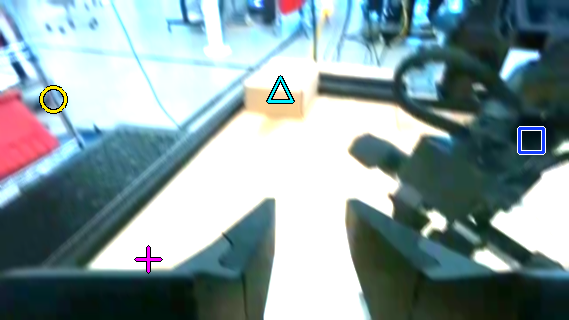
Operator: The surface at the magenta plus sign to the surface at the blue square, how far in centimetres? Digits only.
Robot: 31.9
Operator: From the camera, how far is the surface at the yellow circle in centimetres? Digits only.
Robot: 93.6
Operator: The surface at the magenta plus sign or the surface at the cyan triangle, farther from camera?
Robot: surface at the cyan triangle
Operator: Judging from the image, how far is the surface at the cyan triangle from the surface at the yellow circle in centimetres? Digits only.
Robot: 89.3
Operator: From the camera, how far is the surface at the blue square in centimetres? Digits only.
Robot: 17.2
